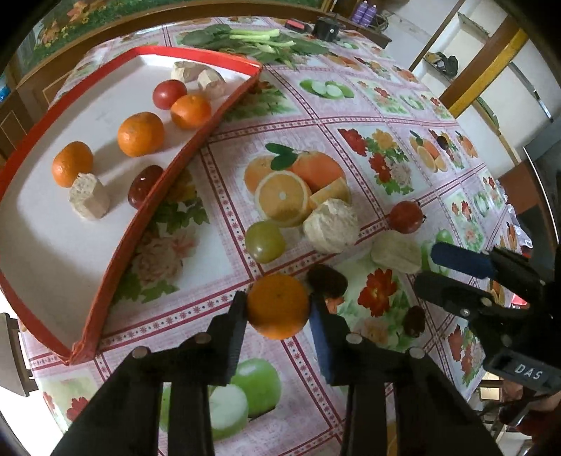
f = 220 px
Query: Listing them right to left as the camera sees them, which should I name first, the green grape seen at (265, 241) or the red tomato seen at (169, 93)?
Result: The green grape
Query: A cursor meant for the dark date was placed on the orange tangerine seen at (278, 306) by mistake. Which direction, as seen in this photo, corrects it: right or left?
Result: Left
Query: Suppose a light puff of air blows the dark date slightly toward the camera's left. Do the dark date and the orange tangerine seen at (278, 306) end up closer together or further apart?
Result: Further apart
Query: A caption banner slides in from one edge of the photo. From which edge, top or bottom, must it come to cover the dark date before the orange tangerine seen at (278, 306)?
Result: Top
